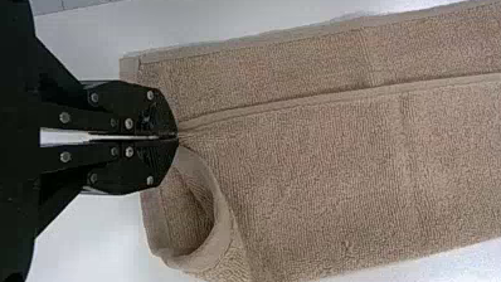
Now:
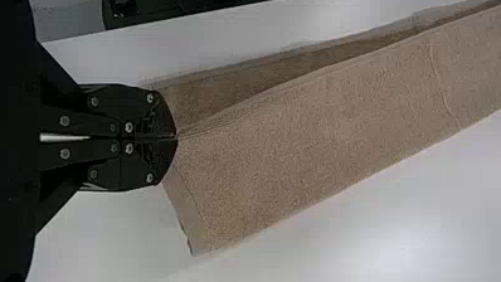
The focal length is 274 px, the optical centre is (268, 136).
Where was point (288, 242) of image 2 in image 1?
out of view
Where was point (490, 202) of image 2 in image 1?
out of view
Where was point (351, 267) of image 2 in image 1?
out of view
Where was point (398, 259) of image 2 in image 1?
out of view
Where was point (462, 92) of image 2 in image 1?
out of view
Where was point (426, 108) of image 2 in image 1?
out of view
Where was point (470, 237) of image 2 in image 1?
out of view
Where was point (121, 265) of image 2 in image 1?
out of view
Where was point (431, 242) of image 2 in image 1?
out of view
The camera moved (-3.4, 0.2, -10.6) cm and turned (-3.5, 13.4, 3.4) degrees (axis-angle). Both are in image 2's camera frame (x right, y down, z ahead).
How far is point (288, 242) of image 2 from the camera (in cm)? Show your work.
Match in image 1: out of view, so can't triangulate
Estimated depth ≈ 32.4 cm
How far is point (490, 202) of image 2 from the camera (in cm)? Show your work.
Match in image 1: out of view, so can't triangulate
Estimated depth ≈ 42.6 cm
